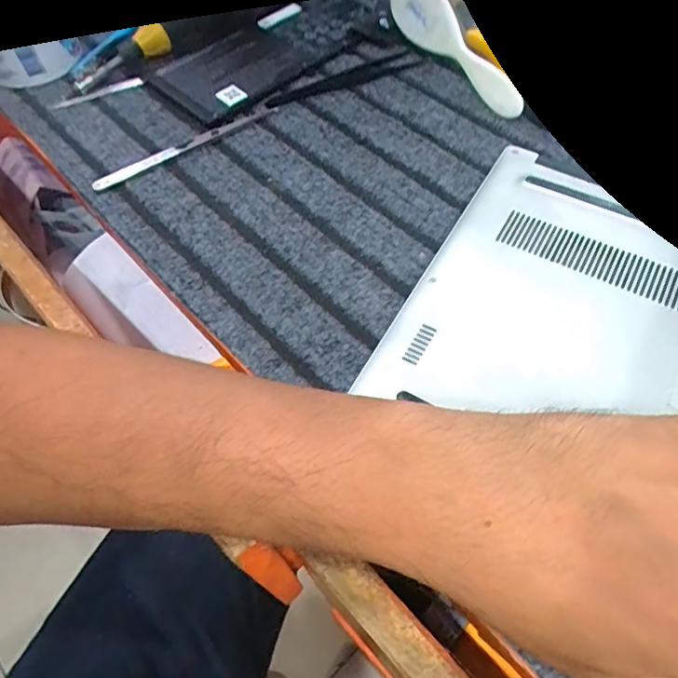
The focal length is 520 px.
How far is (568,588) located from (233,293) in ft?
0.68

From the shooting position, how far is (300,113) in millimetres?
366

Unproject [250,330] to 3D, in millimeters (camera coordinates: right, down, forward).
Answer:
(-46, -5, 273)

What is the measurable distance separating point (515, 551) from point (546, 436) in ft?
0.13

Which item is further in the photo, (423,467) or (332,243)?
(332,243)

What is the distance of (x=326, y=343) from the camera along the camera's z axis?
0.877 ft

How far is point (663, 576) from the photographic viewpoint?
144 mm

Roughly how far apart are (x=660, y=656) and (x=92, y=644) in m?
0.39

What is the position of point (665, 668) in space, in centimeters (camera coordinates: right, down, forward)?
(8.9, 9.0, 14.2)

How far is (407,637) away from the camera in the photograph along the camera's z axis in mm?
202

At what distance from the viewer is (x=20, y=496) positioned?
19.1 centimetres

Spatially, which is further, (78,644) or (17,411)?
(78,644)

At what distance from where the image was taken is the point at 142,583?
1.341 ft

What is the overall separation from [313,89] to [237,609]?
0.40 meters

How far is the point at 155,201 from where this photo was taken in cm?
32.4

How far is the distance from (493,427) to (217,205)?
8.85 inches

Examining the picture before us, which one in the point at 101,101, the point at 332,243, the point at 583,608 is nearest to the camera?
the point at 583,608

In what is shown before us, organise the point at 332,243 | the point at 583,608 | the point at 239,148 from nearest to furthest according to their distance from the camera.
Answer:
the point at 583,608 → the point at 332,243 → the point at 239,148

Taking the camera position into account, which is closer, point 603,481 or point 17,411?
point 603,481

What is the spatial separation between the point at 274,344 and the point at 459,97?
0.777ft

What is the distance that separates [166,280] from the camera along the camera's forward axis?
29.2 centimetres

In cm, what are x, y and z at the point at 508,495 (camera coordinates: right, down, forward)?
(5.2, 4.8, 16.0)

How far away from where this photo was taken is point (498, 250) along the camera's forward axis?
0.28m
